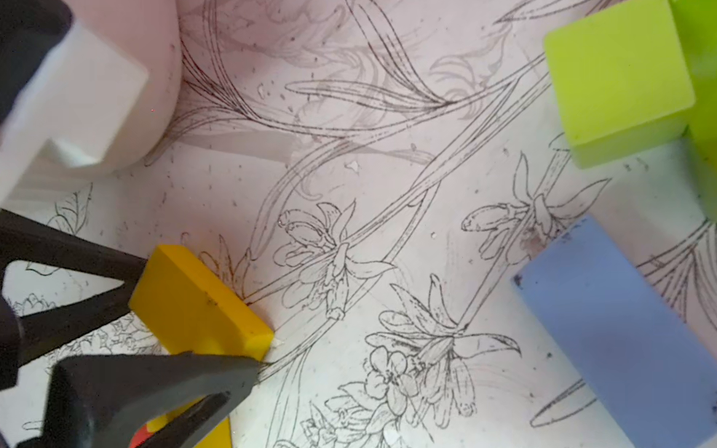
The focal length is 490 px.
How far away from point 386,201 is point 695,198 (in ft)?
0.32

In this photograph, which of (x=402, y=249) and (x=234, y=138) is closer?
(x=402, y=249)

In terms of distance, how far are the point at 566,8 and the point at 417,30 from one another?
5.2cm

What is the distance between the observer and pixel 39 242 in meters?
0.18

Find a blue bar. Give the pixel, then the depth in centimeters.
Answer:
[628,339], 12.3 centimeters

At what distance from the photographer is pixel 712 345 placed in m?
0.13

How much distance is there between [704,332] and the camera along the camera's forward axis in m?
0.13

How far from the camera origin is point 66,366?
0.415ft

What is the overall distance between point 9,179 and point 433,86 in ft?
0.41

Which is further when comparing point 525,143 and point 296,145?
point 296,145

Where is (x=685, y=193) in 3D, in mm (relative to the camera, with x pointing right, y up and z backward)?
(94, 8, -133)

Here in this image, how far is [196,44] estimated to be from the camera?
0.767ft

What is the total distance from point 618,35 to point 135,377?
150mm

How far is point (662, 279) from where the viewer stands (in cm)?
13.4

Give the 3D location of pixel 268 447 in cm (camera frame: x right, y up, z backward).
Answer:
(-3.4, -8.2, -19.4)

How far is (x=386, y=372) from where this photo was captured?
0.566 feet

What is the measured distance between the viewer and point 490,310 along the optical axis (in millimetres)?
157

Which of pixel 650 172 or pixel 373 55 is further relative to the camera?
pixel 373 55
